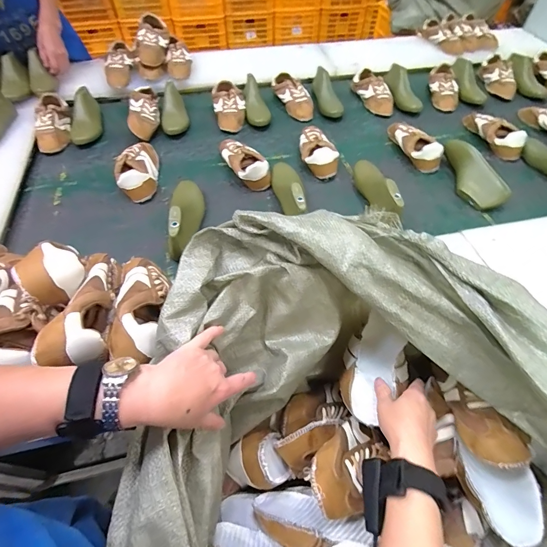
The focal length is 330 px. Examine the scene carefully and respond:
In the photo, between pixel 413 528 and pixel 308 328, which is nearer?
pixel 413 528

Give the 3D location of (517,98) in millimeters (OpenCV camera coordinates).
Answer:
(910, -650, 1237)

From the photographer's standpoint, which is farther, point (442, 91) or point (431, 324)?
point (442, 91)

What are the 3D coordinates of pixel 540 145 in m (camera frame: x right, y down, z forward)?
(0.776, -0.371, 0.964)

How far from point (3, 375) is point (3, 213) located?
75.9cm

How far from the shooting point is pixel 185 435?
0.354 metres

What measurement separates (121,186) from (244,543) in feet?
2.555

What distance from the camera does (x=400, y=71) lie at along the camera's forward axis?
3.900 ft

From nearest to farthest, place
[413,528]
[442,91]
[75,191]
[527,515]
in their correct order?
[413,528], [527,515], [75,191], [442,91]

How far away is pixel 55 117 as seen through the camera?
98.3 cm

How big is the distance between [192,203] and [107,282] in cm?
37.6

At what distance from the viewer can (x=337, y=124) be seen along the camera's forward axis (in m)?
1.118

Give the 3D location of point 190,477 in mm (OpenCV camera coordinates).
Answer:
(-92, 225, 368)

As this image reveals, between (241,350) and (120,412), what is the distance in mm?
201

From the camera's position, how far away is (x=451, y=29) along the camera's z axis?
1383 mm

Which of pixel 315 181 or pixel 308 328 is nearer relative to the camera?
pixel 308 328

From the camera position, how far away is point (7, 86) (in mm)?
1031

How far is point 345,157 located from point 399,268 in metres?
0.734

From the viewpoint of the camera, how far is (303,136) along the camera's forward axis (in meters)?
0.978

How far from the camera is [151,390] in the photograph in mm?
298

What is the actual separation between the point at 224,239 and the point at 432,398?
37.8cm

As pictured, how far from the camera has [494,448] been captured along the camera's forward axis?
1.318 feet

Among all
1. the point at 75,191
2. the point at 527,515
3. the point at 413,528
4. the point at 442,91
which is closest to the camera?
the point at 413,528
